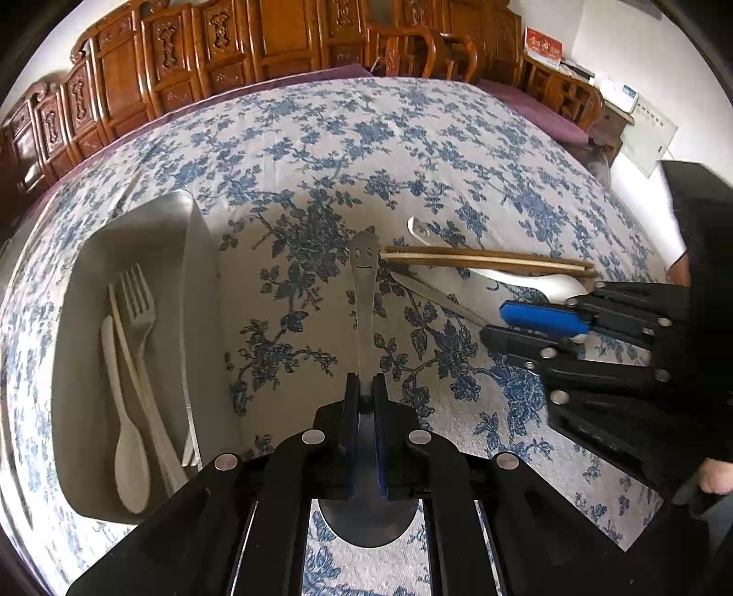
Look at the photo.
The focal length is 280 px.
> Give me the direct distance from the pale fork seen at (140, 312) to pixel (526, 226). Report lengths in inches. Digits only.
13.5
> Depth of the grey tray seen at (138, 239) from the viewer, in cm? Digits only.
17.0
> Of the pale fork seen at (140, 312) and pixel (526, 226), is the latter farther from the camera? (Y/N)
Y
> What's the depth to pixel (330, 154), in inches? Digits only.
10.5
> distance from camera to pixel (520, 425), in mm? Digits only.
145
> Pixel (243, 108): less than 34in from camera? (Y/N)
Y
